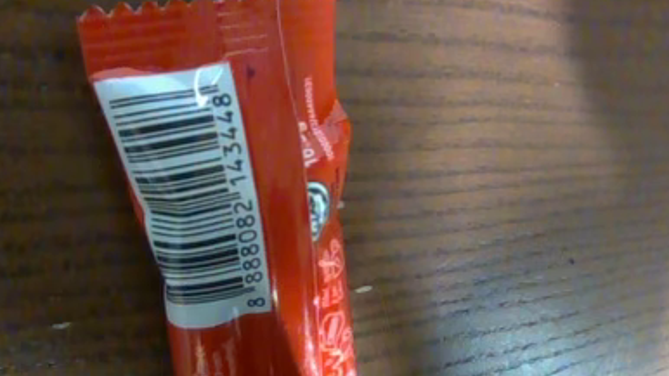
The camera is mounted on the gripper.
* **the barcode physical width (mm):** 15
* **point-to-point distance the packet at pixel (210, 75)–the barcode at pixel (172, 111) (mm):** 6
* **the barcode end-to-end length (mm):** 34
